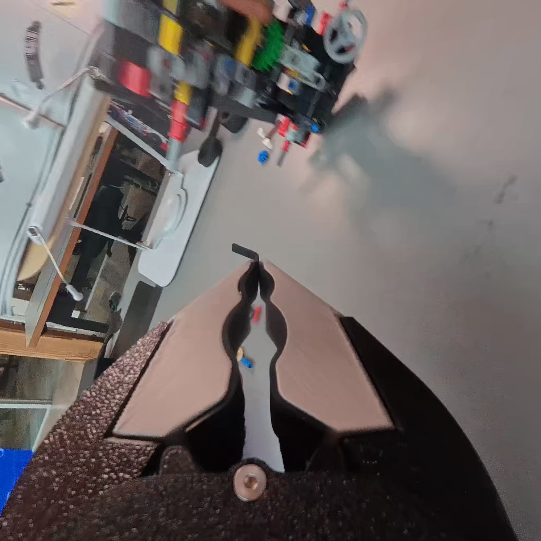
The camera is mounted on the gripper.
Question: need distance the spot at (410,67) to the spot at (276,364)
Answer in cm.
Answer: about 26.5cm

Question: What is the direct line distance between the spot at (381,259) and the spot at (35,112)? Answer in cm.
Answer: about 38.3cm

Question: For the log: distance between the spot at (132,47) and the spot at (514,390)? Answer in cm.
Answer: about 20.7cm

Question: How far away does the spot at (514,390) sit from the point where this was shot? Answer in cm.
Answer: about 13.3cm

Question: Tell me how far into the scene the spot at (271,45) sits, measured from the camera. Answer in cm.
Answer: about 14.9cm

Question: How far does the spot at (35,112) lie from the point of view of this shot? Answer in cm.
Answer: about 32.4cm

Question: At what distance from the camera does the spot at (276,364) appear? Answer in cm.
Answer: about 7.8cm

Question: i need the depth for the spot at (132,47)
Answer in cm.
Answer: about 10.4cm

